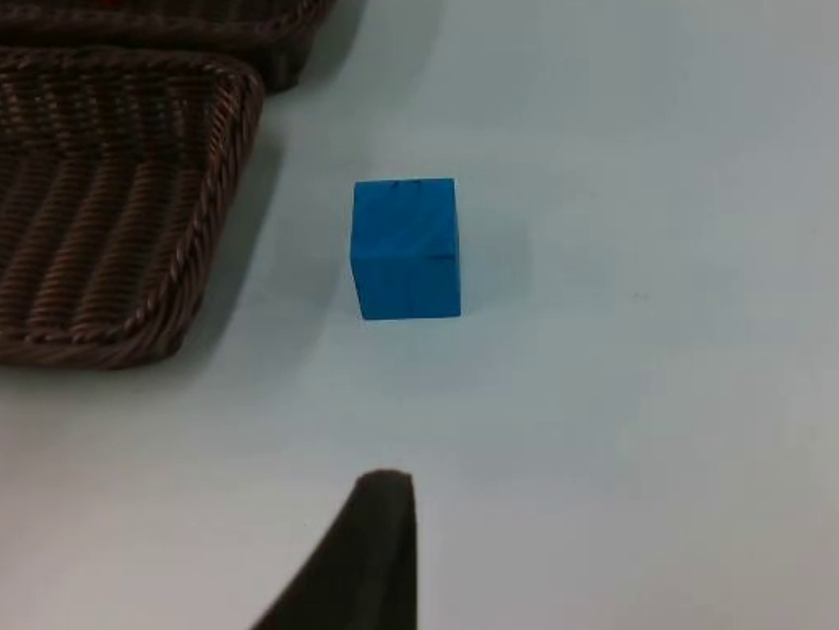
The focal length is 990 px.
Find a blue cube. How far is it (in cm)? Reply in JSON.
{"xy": [403, 220], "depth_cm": 46.3}
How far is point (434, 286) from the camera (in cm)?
46.6
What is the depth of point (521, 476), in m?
0.428
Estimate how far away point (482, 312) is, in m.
0.486
